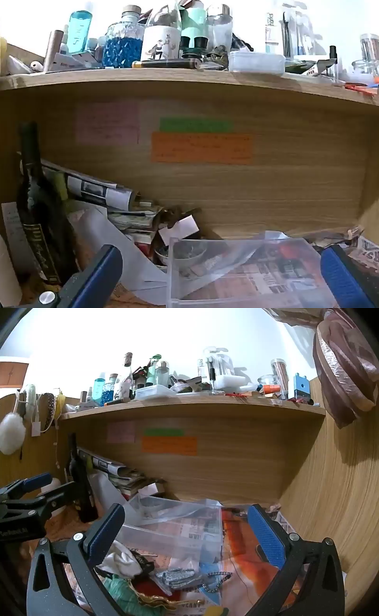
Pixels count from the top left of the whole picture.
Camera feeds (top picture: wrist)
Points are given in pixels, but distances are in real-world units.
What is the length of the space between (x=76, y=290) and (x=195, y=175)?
43.2 cm

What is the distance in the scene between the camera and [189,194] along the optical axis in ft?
1.644

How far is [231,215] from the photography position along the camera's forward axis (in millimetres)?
507

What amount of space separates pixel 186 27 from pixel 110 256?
0.403 m

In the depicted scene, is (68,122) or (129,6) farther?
(68,122)

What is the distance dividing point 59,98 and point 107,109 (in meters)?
0.108

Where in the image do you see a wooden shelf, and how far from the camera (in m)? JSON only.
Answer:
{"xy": [206, 78], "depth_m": 0.261}

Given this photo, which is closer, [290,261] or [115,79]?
[115,79]

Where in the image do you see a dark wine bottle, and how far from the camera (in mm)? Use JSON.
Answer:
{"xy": [37, 207], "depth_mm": 267}

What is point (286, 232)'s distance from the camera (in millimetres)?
512

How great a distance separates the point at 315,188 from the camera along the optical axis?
0.499m

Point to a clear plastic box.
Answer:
[241, 286]

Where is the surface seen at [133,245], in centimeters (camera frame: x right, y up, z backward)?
(-9.9, -15.4, -38.3)

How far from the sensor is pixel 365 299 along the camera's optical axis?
5.2 centimetres

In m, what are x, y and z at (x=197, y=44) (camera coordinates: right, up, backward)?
(0.008, 0.172, -0.345)

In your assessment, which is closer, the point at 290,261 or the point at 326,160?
the point at 290,261

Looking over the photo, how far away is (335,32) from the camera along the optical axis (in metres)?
0.467

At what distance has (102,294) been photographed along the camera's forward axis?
0.255 ft

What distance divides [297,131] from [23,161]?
51.3cm

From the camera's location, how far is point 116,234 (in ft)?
1.203
